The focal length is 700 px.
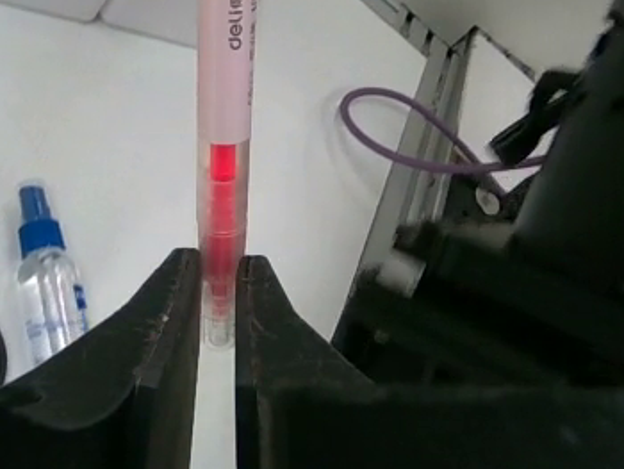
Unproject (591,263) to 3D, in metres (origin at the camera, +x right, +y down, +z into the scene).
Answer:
(0.057, 0.006, 0.151)

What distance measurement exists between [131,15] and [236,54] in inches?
14.30

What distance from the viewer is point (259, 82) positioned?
527mm

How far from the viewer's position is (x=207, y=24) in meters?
0.119

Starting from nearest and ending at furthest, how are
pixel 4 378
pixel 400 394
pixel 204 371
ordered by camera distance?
pixel 400 394, pixel 4 378, pixel 204 371

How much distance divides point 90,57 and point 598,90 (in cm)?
35.8

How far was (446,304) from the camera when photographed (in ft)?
0.526

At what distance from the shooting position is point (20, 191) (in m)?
0.359

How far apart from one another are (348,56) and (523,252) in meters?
0.475

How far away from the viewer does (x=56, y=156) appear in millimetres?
398

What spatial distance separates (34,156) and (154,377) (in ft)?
1.117

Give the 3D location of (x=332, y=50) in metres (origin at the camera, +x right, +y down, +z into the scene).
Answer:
(0.017, -0.158, 0.597)

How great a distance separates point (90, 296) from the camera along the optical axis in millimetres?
380

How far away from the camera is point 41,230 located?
351 mm

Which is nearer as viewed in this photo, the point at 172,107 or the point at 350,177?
the point at 172,107

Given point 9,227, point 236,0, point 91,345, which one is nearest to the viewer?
point 91,345

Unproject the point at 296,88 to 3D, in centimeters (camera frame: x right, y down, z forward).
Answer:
(-1.3, -11.7, 55.1)

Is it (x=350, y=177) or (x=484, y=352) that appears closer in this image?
(x=484, y=352)

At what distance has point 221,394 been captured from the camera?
411 mm

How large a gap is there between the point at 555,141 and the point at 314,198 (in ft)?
1.166

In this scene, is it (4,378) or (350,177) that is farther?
(350,177)

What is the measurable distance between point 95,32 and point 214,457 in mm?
279

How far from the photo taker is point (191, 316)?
0.126 metres
